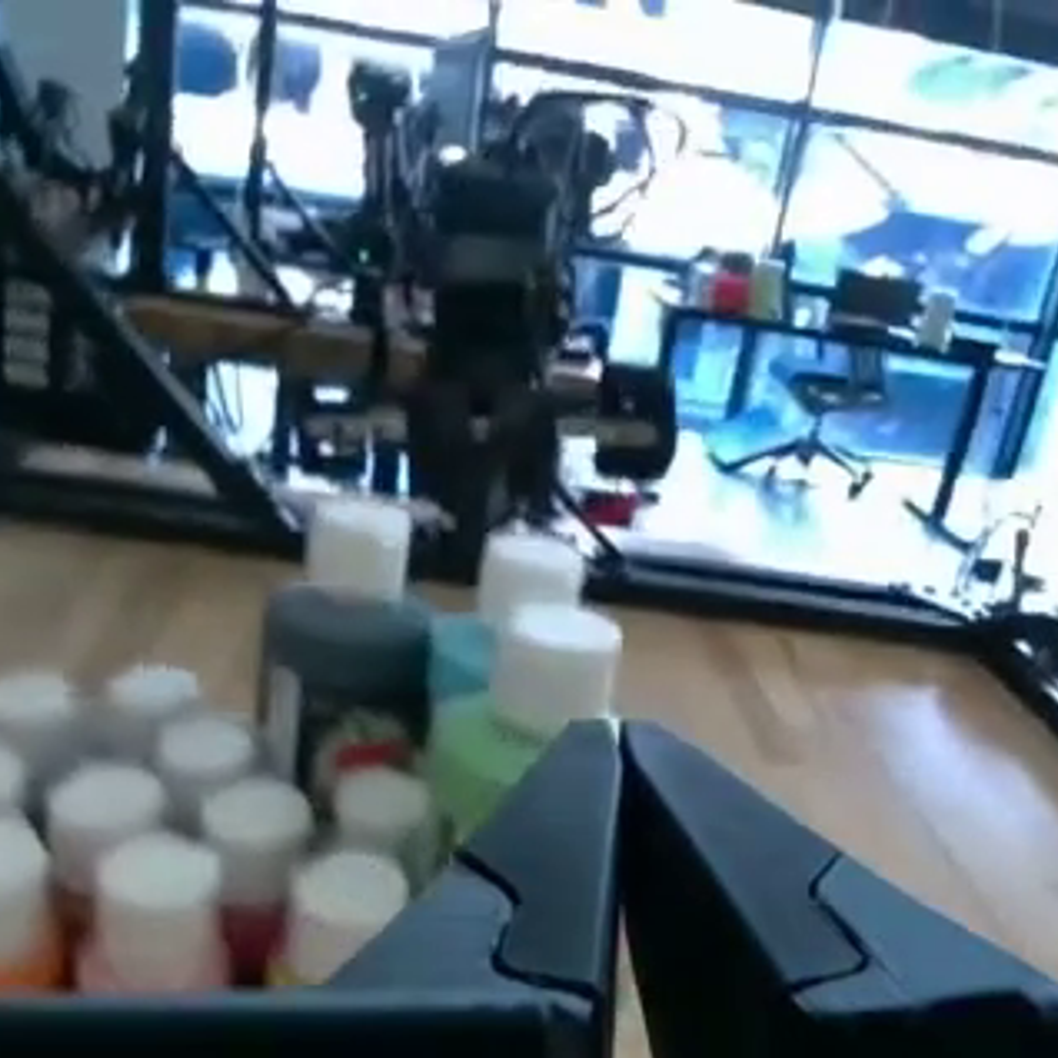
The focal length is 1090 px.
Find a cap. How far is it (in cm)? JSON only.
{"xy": [553, 677], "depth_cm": 23.6}
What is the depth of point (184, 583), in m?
0.66
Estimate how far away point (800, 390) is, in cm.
457.4
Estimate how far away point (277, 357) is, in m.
1.68
